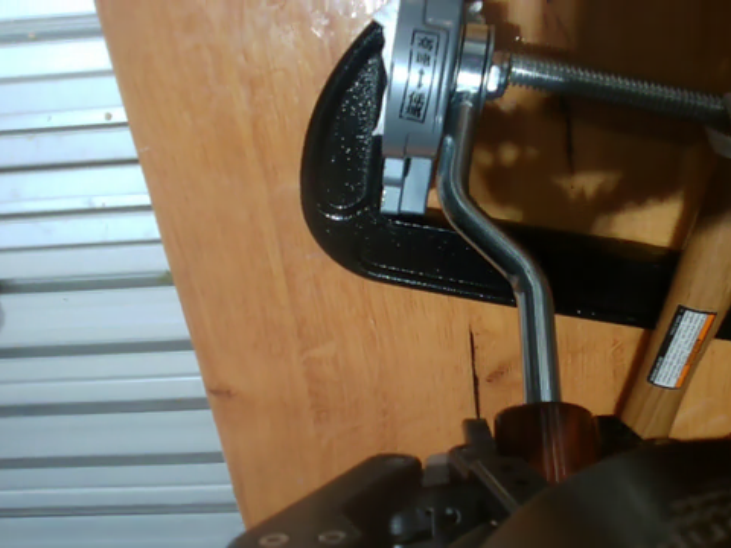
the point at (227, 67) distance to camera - 343 millimetres
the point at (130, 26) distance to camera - 339 millimetres
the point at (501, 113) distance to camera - 336 millimetres
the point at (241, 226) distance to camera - 382 millimetres
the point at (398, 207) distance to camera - 328 millimetres
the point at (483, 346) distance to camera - 401 millimetres
